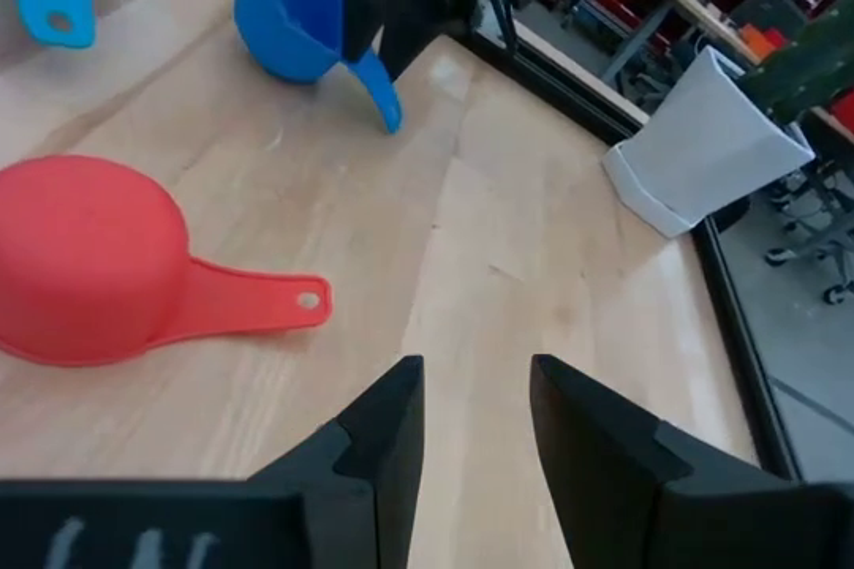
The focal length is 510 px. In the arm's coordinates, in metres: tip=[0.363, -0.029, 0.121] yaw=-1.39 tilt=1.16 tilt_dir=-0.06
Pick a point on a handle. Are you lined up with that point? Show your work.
Handle: at (60, 24)
Going straight down, the gripper lands at: (292, 534)
Error right in the picture ≈ -0.163 m
Error up in the picture ≈ 0.196 m
Picture right, in the arm's axes = (cos(yaw), sin(yaw)) = (cos(-1.39), sin(-1.39)) = (0.180, -0.984)
Picture up, in the arm's axes = (-sin(yaw), cos(yaw)) = (0.984, 0.180)
Move = error right × picture right + error up × picture up = -0.163 × (0.180, -0.984) + 0.196 × (0.984, 0.180) = (0.164, 0.196) m
Goal = tip + move = (0.363, -0.029) + (0.164, 0.196) = (0.527, 0.167) m
Distance to move = √(0.164² + 0.196²) = 0.256 m
Lined up (within 0.02 m)? 0.256 ≥ 0.02, so no
